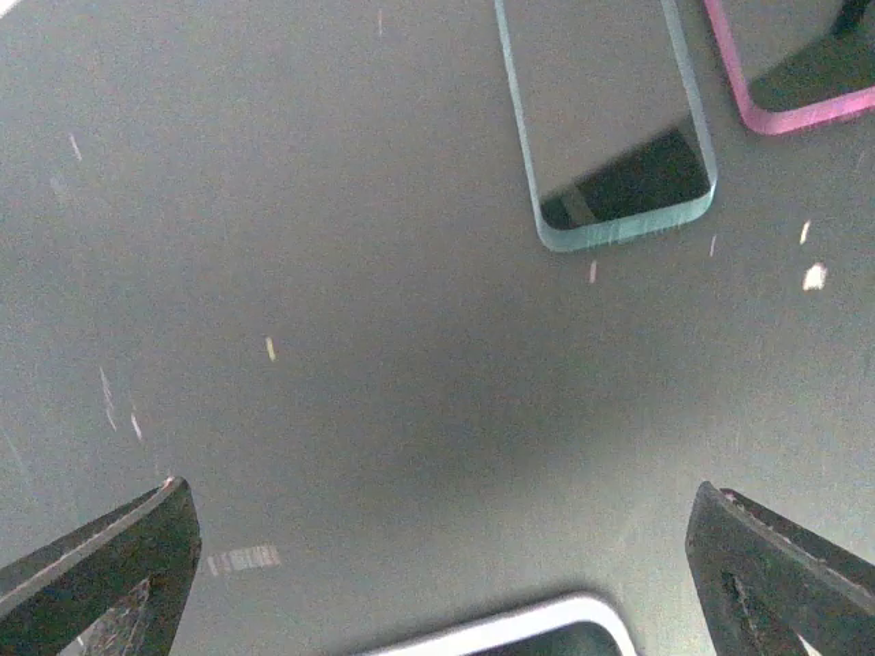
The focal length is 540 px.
Query: If the magenta-rimmed phone at x=807, y=55 is the target, is a leftward correction in the camera view the wrong move?
A) yes B) no
Result: A
Query: Placing a thin print of this photo face down on a lightbox and looking down through the paper, which side would the magenta-rimmed case at x=845, y=105 appear on: right or left?
A) left B) right
Result: A
